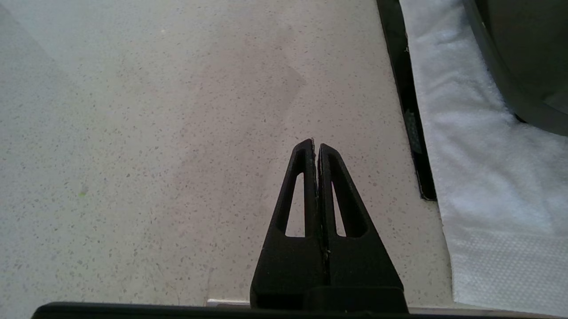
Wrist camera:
By my estimate, the spot at pixel x=275, y=136 is 36.6cm from the camera.
In this image, the depth of the white cloth at pixel x=479, y=145 is roughly 33.5cm.
The distance separating the white cloth at pixel x=479, y=145 and the spot at pixel x=360, y=151 is roughly 13.8cm.
